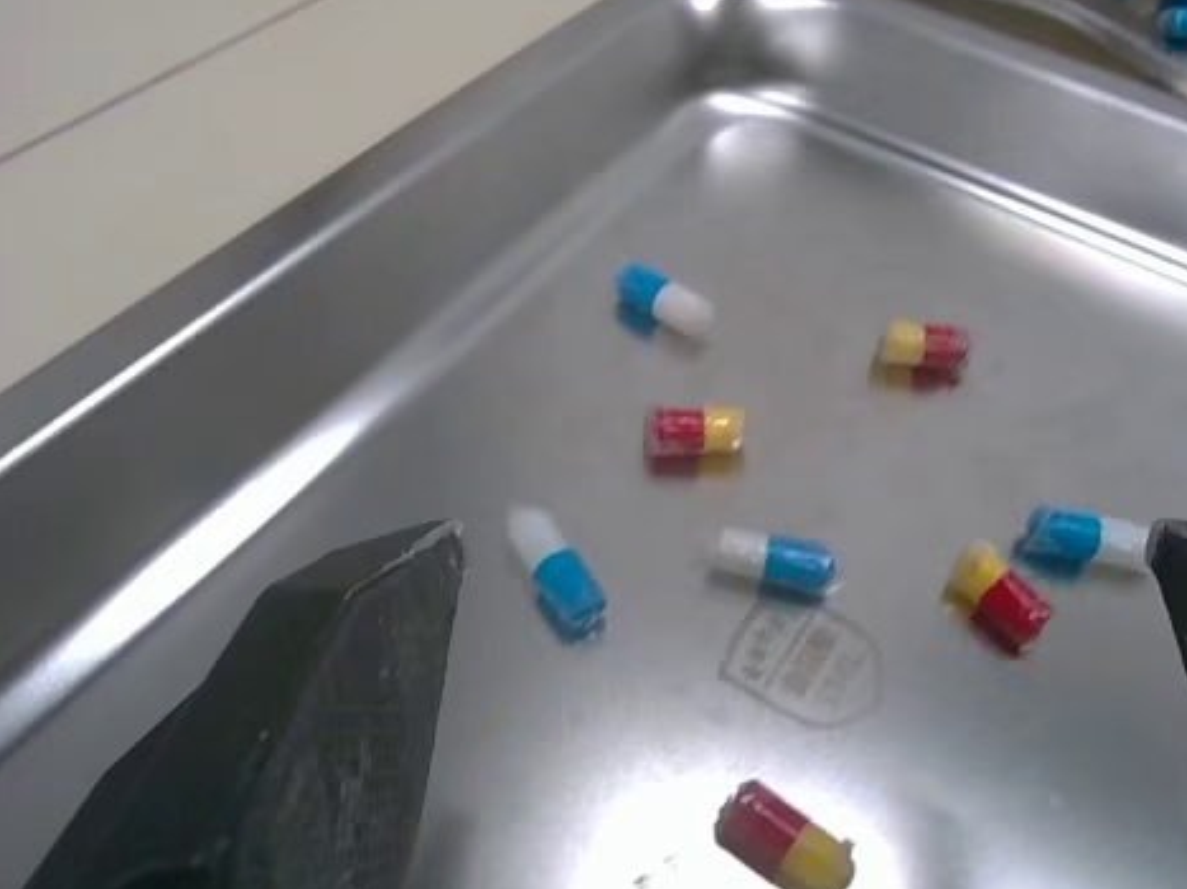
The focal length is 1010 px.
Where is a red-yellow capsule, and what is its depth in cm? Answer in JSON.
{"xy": [784, 836], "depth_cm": 12.8}
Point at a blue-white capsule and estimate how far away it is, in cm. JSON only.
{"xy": [552, 567], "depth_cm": 14.8}
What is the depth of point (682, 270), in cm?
20.5
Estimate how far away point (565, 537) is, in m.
0.16
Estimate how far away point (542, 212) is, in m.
0.21
